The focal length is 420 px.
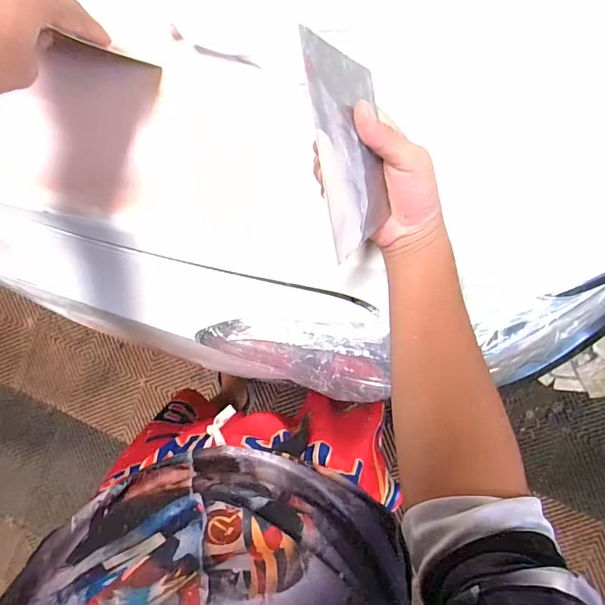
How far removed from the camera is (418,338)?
34.1 cm

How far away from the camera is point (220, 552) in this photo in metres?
0.28

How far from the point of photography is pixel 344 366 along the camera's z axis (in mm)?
486

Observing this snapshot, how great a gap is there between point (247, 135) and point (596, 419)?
1311mm

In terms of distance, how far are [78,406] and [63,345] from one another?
0.673 feet

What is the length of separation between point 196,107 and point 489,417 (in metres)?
0.34

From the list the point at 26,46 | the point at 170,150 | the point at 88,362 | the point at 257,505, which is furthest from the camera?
the point at 88,362

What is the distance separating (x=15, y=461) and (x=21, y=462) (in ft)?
0.06

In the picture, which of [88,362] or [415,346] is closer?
[415,346]

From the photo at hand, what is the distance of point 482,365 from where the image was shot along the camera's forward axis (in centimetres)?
33.1

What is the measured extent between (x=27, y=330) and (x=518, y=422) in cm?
158.9

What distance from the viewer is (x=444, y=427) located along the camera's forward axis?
31.3 centimetres

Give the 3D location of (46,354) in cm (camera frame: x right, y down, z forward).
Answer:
(-85.1, 17.2, 139.7)

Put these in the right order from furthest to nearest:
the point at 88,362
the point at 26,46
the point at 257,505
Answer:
the point at 88,362
the point at 257,505
the point at 26,46

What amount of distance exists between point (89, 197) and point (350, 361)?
311 millimetres

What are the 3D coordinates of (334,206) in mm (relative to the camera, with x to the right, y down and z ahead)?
(22, -65, 284)

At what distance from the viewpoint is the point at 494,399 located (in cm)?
31.4

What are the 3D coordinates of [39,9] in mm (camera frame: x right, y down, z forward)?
(-153, -170, 244)

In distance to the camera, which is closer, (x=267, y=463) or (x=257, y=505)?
(x=257, y=505)

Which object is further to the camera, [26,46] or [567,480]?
[567,480]

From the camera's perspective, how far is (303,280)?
43.5 cm

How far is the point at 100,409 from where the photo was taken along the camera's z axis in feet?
4.50

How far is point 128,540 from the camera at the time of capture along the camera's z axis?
29.5cm
